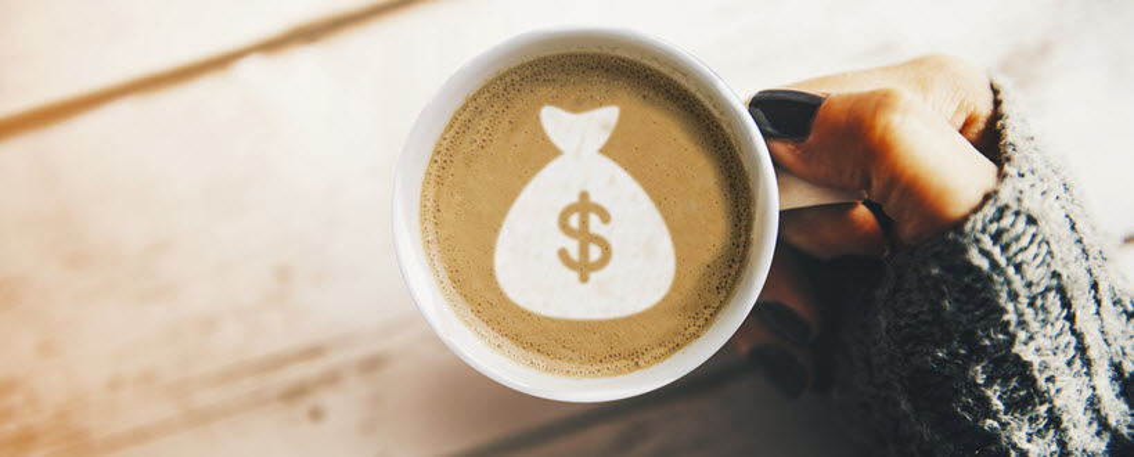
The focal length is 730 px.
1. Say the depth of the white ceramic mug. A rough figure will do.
0.17m.
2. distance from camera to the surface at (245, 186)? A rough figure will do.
0.23m.
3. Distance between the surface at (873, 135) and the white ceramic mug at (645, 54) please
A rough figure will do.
0.06m.
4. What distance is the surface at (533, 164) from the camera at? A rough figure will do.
0.18m.
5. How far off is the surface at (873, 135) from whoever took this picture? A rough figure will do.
0.17m.
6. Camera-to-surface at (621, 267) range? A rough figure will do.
0.18m.
